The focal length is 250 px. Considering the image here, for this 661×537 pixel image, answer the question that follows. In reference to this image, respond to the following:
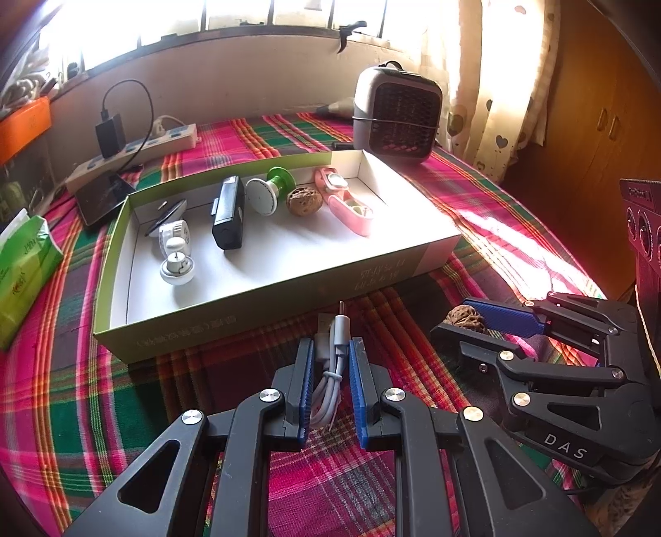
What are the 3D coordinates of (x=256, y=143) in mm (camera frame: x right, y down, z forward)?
(-111, -206, 329)

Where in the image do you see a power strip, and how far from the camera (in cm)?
(154, 146), 27.6 cm

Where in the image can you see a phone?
[103, 200]

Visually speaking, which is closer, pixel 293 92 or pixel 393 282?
pixel 393 282

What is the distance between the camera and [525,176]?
698 millimetres

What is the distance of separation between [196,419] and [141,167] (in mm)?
383

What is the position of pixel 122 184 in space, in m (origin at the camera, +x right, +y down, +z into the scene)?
(-0.259, -0.121, 0.222)

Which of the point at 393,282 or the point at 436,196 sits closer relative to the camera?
the point at 393,282

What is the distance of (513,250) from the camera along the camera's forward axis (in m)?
0.226

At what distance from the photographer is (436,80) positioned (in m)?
0.398

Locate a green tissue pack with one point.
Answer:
[25,269]

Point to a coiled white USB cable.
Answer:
(331,372)

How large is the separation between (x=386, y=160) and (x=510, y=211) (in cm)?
19.2

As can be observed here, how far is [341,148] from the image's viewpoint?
1.063 feet

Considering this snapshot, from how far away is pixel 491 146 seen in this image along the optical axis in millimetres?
663

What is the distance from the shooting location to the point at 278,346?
13.6 centimetres

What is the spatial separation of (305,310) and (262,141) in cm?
31.1

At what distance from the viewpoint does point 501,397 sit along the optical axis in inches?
3.23

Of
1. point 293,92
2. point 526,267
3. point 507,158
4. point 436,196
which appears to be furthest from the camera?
point 507,158

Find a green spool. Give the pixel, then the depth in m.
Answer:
[271, 192], 0.185 m

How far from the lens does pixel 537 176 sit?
0.649 m

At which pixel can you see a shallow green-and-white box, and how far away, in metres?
(269, 298), 0.123 metres

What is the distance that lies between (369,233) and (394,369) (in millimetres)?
112
